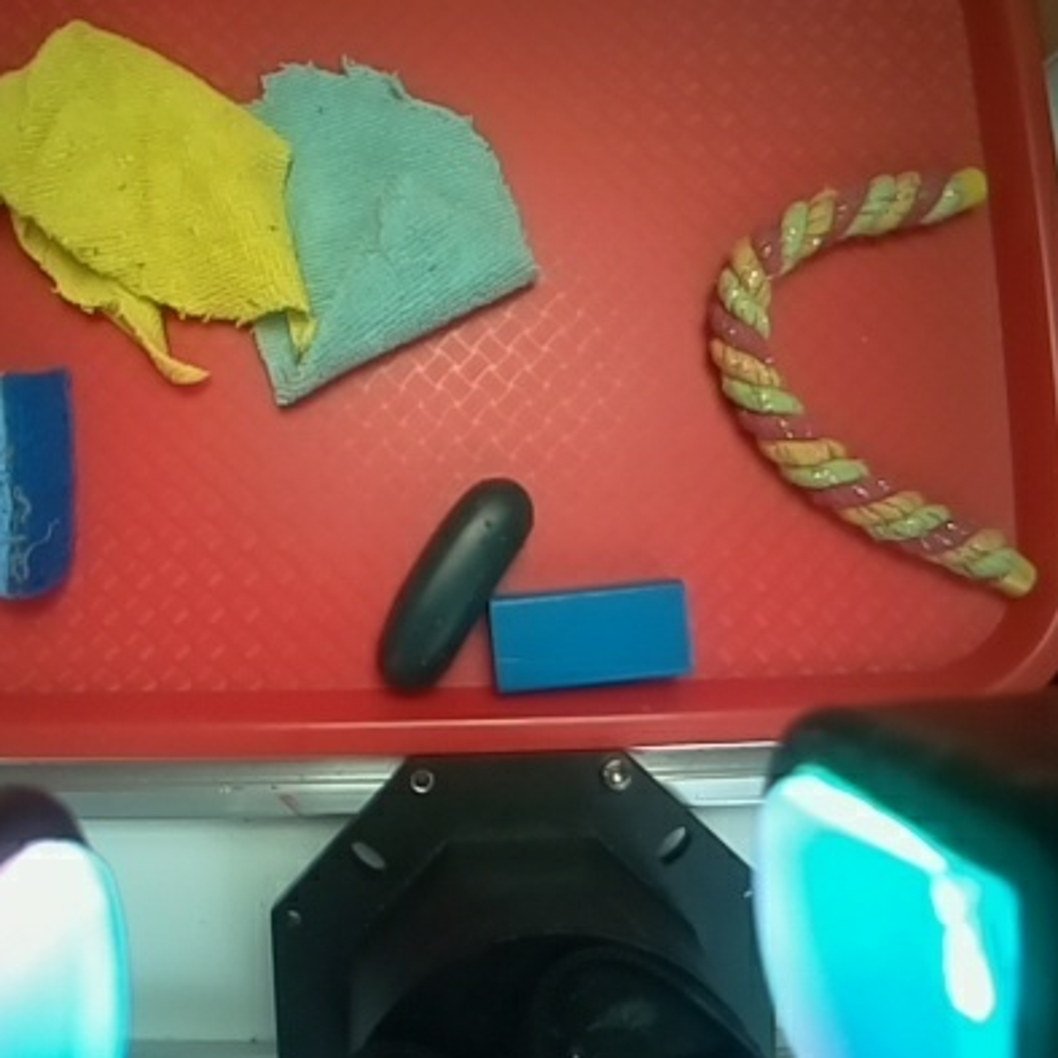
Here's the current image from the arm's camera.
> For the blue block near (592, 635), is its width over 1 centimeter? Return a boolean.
true
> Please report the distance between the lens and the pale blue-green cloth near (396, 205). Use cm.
approximately 27.6 centimeters
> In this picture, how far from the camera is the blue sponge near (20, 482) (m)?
approximately 0.261 meters
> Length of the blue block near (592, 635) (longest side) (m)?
approximately 0.059 meters
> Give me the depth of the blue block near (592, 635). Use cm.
approximately 26.3 centimeters
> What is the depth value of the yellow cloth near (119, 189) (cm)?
approximately 26.3 centimeters
